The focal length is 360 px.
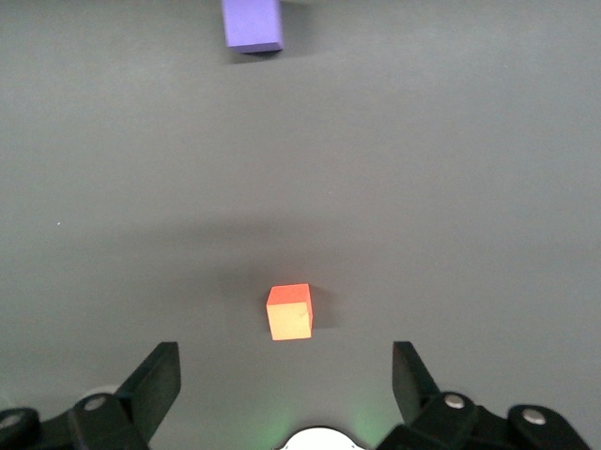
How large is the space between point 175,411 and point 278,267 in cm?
37.2

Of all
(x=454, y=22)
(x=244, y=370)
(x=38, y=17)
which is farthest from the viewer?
(x=244, y=370)

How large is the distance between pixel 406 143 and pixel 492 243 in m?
0.206

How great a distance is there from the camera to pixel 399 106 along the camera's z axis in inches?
19.76

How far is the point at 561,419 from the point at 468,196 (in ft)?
1.576

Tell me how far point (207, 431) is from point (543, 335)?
635 millimetres

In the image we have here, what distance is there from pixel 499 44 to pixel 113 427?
56.6cm

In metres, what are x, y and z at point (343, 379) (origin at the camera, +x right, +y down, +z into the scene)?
(0.072, 0.273, 0.646)

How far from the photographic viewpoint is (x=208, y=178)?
551 millimetres

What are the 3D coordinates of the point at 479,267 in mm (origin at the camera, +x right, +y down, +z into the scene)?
(276, 65, 566)

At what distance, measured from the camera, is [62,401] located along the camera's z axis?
2.315 feet

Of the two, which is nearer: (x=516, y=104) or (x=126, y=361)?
(x=516, y=104)

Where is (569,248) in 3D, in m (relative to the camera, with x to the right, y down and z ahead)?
(0.405, 0.034, 0.547)

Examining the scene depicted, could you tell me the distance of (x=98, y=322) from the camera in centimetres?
64.4

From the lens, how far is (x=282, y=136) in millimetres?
525

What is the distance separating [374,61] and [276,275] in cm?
34.9

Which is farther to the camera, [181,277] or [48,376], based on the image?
[48,376]

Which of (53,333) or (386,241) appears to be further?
(53,333)

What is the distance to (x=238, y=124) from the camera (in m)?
0.523

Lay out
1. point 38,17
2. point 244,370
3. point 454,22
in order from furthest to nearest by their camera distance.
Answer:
point 244,370
point 38,17
point 454,22

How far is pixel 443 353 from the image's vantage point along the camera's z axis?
0.617m

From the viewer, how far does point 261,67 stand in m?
0.498

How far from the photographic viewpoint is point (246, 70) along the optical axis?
1.644ft
